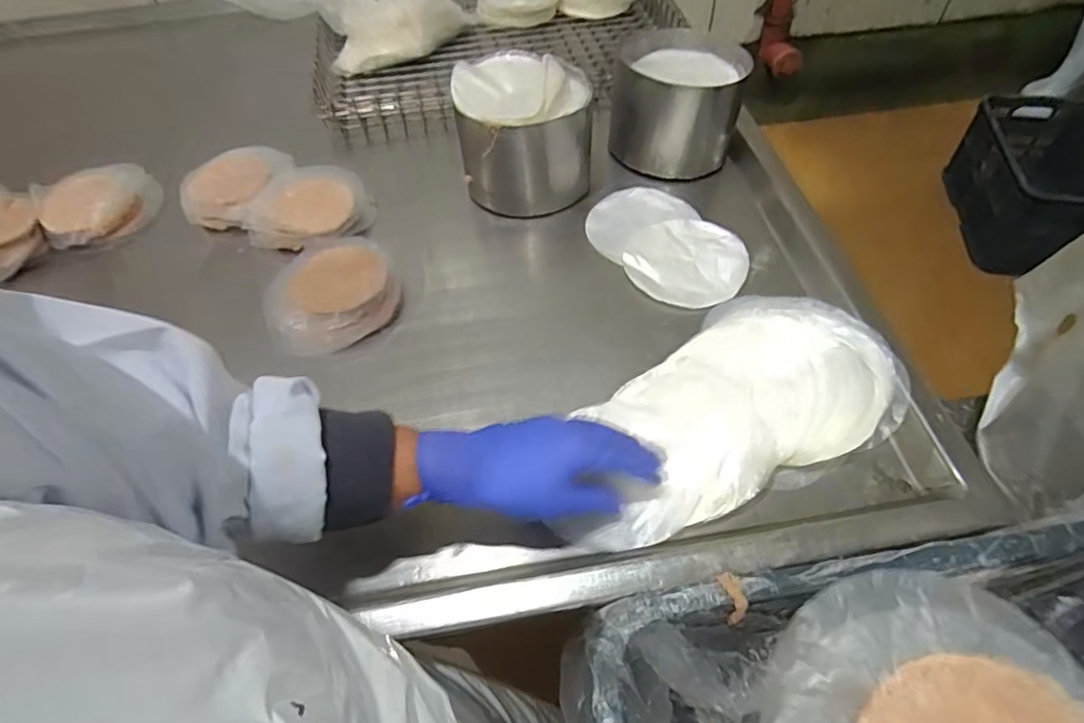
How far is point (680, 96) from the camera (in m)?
0.65
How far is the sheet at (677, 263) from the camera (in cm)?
60.3
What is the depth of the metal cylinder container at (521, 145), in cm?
64.5
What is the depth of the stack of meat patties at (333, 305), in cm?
57.7
